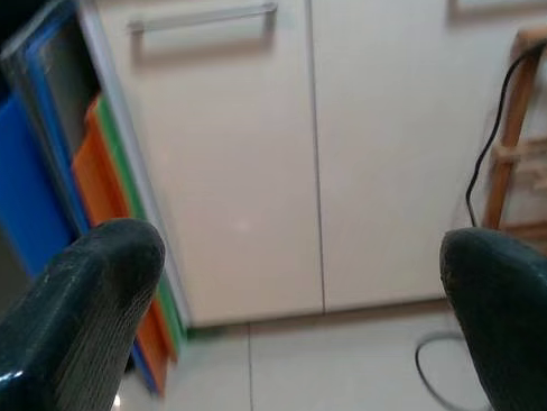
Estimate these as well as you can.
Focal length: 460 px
- Distance between the surface at (x=534, y=15) and the surface at (x=99, y=80) please
In inches, please.
= 24.5
- depth of the surface at (x=145, y=120)
In inches, please.
= 27.4
- Say the depth of the surface at (x=91, y=365). In inches, please.
= 2.7
- Find the distance between the surface at (x=519, y=2) and the camera. In inches, please.
= 24.5
